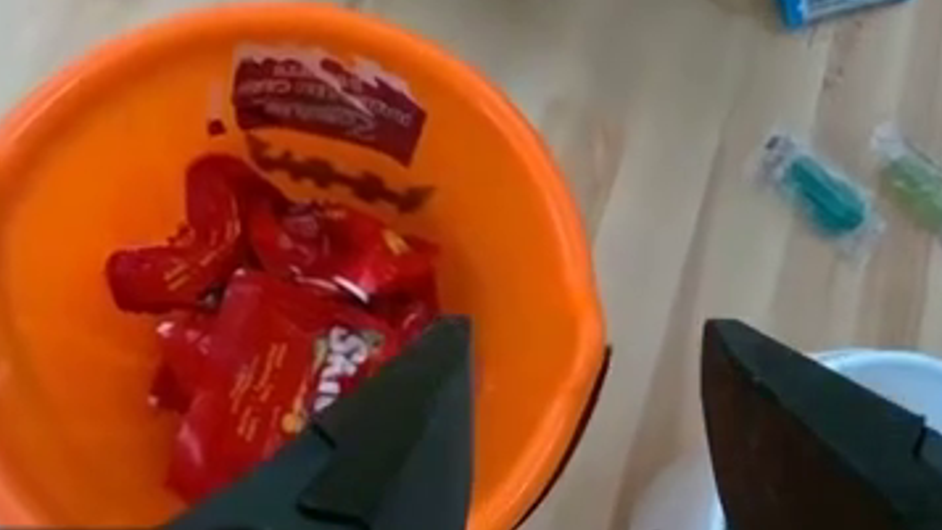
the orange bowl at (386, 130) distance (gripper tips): 18.4 cm
